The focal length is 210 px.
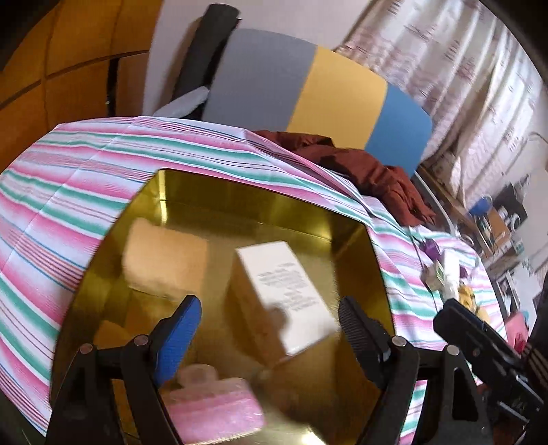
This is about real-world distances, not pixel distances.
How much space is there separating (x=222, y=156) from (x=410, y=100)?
1045 mm

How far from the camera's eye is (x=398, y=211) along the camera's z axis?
1.311 feet

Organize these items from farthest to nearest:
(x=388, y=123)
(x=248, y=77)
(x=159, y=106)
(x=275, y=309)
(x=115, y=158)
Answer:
(x=159, y=106)
(x=388, y=123)
(x=248, y=77)
(x=115, y=158)
(x=275, y=309)

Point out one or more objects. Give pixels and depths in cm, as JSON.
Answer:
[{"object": "white printed carton", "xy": [284, 294], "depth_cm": 15.7}, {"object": "shiny gold tin", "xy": [274, 212], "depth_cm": 26.1}, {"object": "tan sponge", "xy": [164, 260], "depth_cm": 15.6}]

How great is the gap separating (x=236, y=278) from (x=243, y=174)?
203mm

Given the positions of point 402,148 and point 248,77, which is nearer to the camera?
point 248,77

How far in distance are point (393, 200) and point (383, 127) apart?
65.5 cm

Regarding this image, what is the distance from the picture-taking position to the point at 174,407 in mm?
95

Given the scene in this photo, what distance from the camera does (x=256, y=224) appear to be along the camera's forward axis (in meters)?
0.269

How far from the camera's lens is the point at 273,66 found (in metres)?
0.654

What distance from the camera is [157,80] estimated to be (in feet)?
2.767

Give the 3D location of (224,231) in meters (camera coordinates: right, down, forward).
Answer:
(-0.053, -0.009, 0.246)

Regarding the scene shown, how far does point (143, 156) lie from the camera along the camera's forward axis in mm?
291

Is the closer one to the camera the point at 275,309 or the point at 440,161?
the point at 275,309

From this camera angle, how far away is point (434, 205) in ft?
2.581

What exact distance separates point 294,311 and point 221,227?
143 millimetres

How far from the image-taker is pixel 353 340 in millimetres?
87

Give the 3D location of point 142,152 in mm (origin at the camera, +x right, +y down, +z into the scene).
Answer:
(-221, -152, 297)
